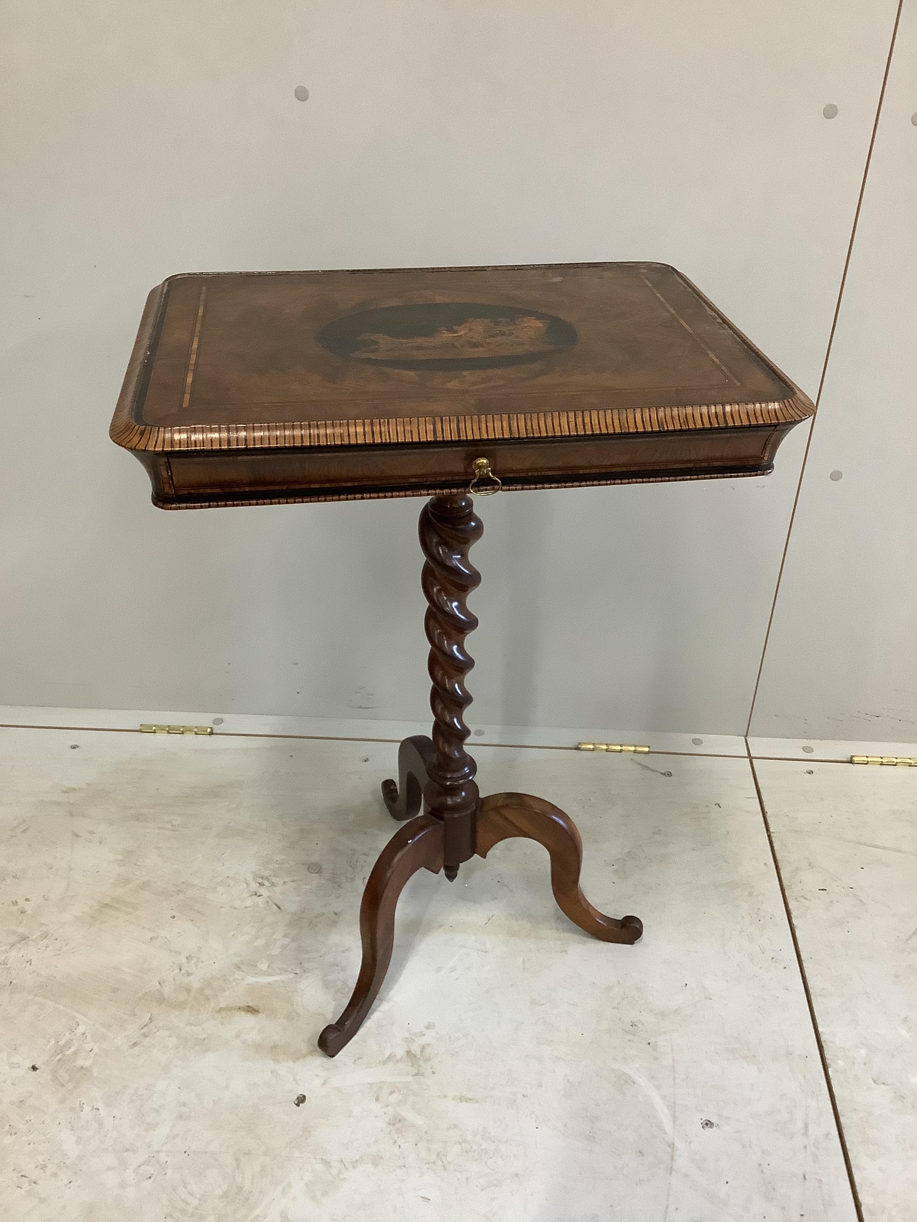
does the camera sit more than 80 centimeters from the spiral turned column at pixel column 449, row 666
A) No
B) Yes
B)
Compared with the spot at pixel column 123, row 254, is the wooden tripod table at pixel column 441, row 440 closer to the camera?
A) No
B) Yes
B)
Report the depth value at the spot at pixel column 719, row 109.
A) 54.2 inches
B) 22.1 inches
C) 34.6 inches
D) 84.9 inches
A)
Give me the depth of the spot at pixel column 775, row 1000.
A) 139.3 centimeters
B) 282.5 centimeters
A)
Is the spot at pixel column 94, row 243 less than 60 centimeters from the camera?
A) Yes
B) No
B)
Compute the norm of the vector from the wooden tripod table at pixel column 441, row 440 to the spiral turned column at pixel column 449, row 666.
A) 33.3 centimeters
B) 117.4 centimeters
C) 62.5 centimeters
A)
